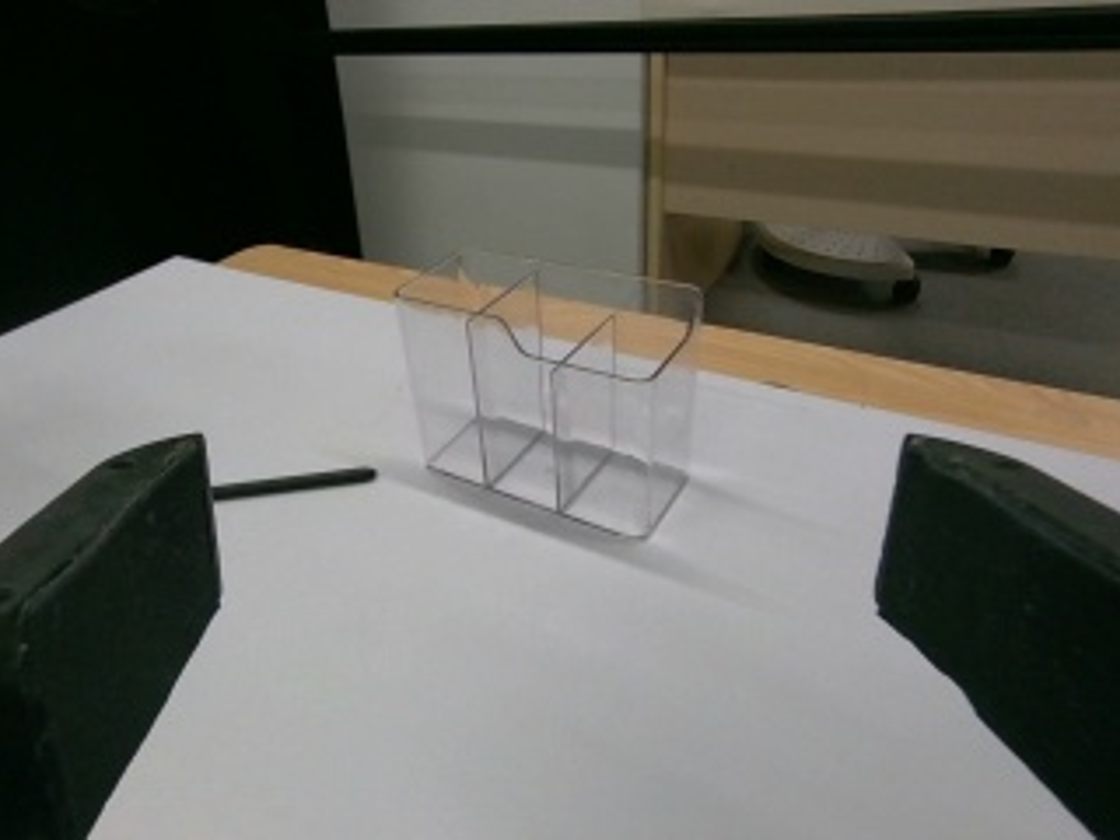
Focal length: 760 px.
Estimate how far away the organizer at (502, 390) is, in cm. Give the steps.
Physical span ≈ 11.3 cm
Edges: (522, 499), (562, 268)
Apparent span = sqrt((562 - 522)^2 + (499 - 268)^2) = 234 px
Depth = focal length * physical span / apparent span = 760 * 11.3 / 234 = 36.7 cm
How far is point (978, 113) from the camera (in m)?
1.19
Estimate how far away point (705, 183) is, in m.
1.47
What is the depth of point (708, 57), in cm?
134.6
